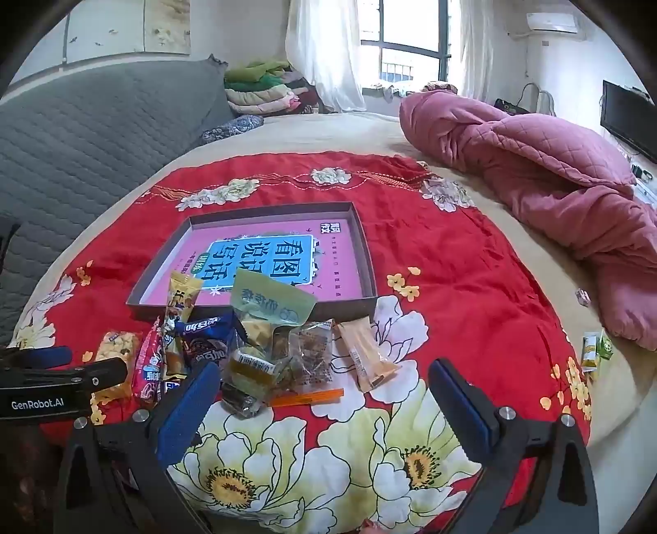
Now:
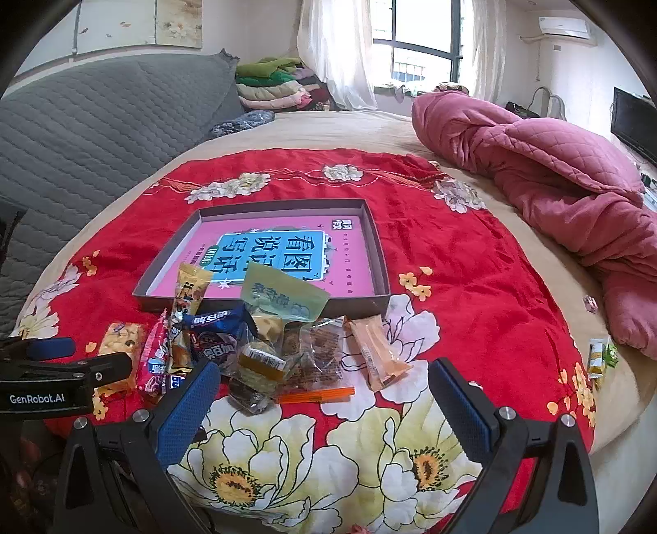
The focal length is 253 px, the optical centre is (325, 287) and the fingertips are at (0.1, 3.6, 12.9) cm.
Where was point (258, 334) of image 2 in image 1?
[248, 339]
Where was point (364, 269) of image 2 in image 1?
[352, 271]
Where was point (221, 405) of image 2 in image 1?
[215, 409]
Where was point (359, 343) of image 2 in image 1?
[347, 345]
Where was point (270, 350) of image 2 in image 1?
[259, 354]
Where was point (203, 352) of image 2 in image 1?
[196, 358]
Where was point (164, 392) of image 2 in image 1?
[159, 398]
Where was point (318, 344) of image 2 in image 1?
[307, 347]
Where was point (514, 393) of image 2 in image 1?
[506, 390]
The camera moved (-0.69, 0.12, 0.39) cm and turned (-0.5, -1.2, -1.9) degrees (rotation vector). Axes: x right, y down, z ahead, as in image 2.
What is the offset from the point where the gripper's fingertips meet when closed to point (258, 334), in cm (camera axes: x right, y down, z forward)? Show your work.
Same point in image 1: (248, 339)
Lens distortion: small
With the camera's turn undone = (248, 339) rotated by (0.5, 1.2, 1.9) degrees = (252, 334)
Shift in x = 252 - 258 = -6 px, too small to triangulate
Depth ≈ 21.0 cm
Right of the camera ≈ -5.7 cm
Down from the camera ≈ 4.0 cm
Offset = (right, down, depth) - fingertips = (-5.7, 4.0, 21.0) - (0.1, 3.6, 12.9) = (-5.8, 0.4, 8.1) cm
Would the fingertips close on that exact spot? no
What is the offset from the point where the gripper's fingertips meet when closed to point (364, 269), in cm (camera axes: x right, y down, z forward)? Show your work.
Same point in image 1: (352, 271)
Lens distortion: small
With the camera's turn undone = (352, 271) rotated by (0.5, 1.2, 1.9) degrees = (358, 270)
Shift in x = 358 - 364 = -6 px, too small to triangulate
Depth ≈ 31.2 cm
Right of the camera = (x - centre x) × depth / focal length = (364 - 325) × 31.2 / 253 = 4.8 cm
Down from the camera = (y - centre y) × depth / focal length = (269 - 287) × 31.2 / 253 = -2.2 cm
Offset = (right, down, depth) - fingertips = (4.8, -2.2, 31.2) - (0.1, 3.6, 12.9) = (4.7, -5.8, 18.3) cm
Would the fingertips close on that exact spot? no
